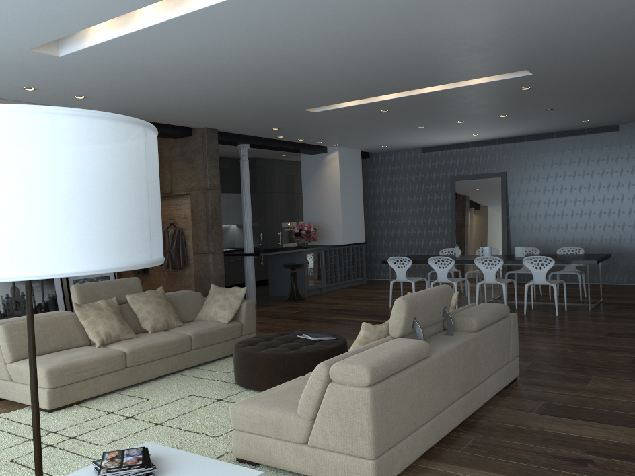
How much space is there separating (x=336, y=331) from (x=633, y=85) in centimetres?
492

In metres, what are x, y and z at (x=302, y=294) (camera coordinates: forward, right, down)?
(11.52, -0.29, 1.08)

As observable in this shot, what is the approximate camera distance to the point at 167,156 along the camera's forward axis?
981 cm

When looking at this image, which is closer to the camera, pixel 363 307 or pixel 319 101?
pixel 319 101

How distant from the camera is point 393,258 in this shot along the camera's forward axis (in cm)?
953

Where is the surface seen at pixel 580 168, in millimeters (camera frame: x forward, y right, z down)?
(11526, 5071, -1344)

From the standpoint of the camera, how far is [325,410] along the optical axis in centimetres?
320

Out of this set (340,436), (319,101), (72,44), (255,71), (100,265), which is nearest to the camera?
(100,265)

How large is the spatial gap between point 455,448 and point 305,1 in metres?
3.15

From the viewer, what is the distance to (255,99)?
24.2 ft

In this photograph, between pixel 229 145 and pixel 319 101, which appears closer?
pixel 319 101

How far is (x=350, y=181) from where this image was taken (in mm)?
12861

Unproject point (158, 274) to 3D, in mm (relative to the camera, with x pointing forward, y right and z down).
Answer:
(10232, -2730, 629)

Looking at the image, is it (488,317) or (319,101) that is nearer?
(488,317)

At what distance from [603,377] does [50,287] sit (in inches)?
234

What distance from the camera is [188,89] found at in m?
6.69

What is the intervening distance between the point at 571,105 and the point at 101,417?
7701mm

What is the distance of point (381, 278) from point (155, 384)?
9.13 m

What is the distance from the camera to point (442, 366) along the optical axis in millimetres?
3781

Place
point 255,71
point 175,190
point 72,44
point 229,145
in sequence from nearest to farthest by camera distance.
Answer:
point 72,44 < point 255,71 < point 175,190 < point 229,145

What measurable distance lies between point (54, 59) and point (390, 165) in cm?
946

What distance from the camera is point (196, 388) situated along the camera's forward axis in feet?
17.4

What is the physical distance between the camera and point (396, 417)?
3.26 meters
